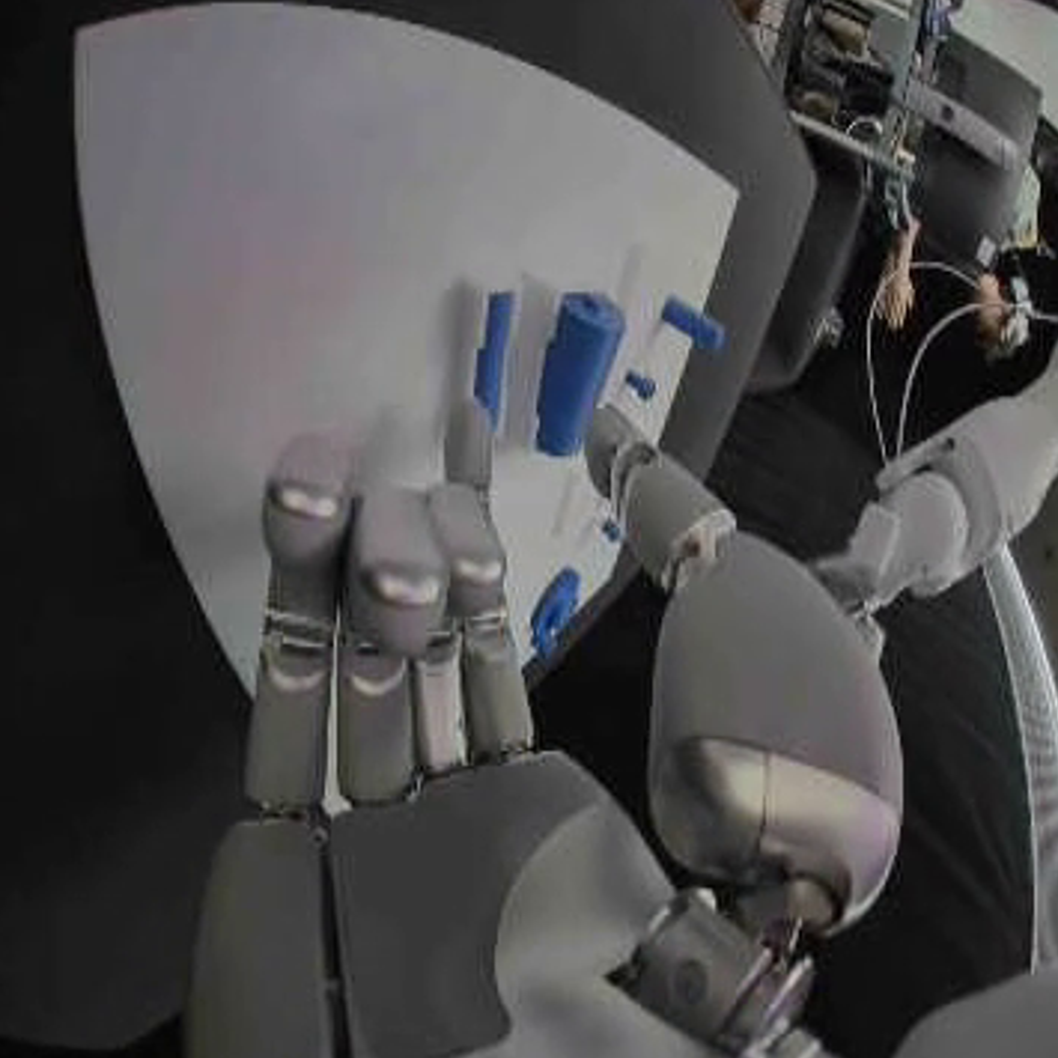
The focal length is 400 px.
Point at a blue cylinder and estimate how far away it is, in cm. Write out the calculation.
Position in the image: (588, 326)
Opposite edges: (542, 364), (602, 382)
Apparent span = √((602 - 542)² + (382 - 364)²) = 63 px
True span ≈ 2.6 cm
Depth = focal length × true span / apparent span = 400 × 2.6 / 63 = 16.5 cm
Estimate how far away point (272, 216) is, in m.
0.077
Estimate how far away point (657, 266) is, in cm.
22.5
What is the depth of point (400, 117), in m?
0.086
